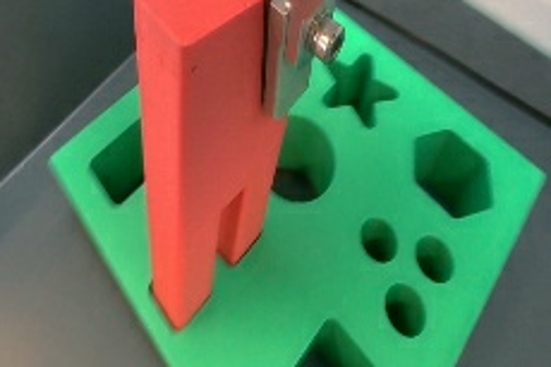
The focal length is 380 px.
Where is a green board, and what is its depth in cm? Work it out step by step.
Pixel: (398, 214)
Endpoints: (153, 338), (491, 133)
Apparent span = √((491 − 153)² + (338 − 133)²) = 395 px
Actual span ≈ 24.0 cm
Depth = focal length × actual span ÷ apparent span = 380 × 24.0 ÷ 395 = 23.1 cm
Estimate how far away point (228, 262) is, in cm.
20.9
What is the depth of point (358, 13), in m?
0.386
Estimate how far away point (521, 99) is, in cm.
33.0
